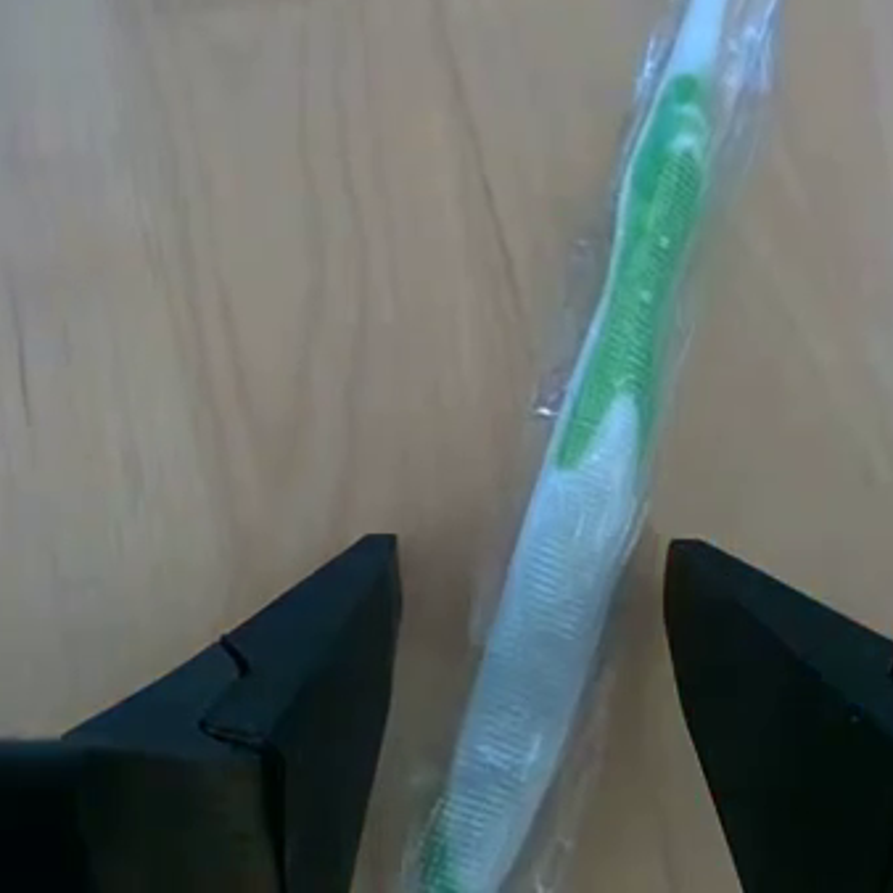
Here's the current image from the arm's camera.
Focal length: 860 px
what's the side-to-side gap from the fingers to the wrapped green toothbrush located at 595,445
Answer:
right 0.9 centimetres
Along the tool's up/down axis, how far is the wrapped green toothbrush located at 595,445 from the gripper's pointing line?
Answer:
up 1.4 centimetres
